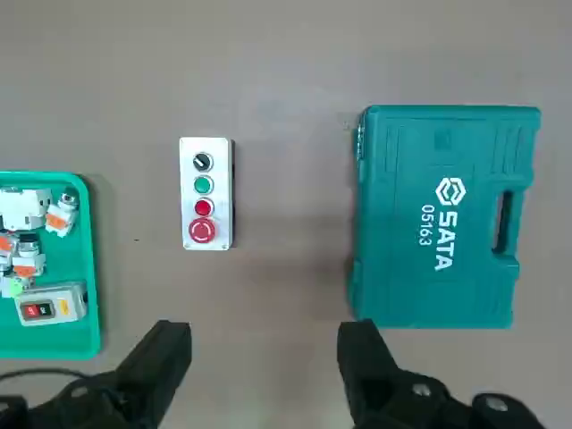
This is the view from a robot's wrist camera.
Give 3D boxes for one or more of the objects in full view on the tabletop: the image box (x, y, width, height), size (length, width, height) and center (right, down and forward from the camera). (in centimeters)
teal plastic tool case: [349, 105, 192, 223], [33.1, 25.3, 7.6], [23.3, 0.6, 54.3] cm

